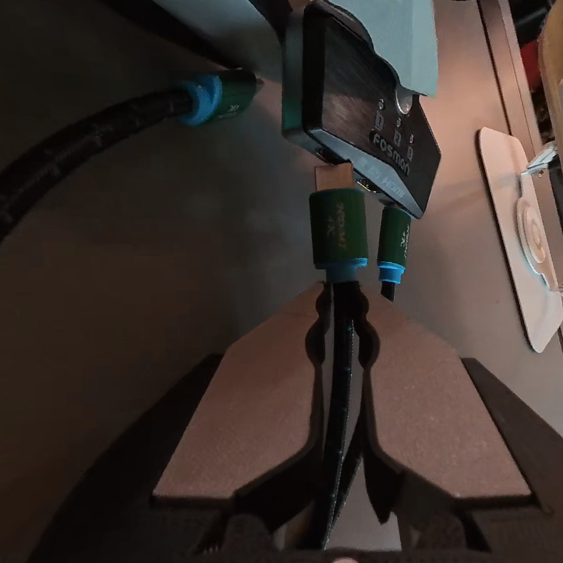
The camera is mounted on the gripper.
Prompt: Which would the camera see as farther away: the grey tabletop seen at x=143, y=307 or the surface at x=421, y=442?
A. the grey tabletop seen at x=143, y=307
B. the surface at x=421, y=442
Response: A.

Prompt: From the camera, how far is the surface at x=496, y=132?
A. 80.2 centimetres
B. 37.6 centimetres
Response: B.

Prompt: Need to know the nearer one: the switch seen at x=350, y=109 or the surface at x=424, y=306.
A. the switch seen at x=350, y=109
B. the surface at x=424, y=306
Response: A.

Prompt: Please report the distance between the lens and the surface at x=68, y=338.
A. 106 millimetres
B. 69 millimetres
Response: A.

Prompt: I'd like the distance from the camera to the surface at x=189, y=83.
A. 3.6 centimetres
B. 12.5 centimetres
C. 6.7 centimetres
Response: B.

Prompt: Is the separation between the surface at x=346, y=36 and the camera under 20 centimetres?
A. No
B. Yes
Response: B.

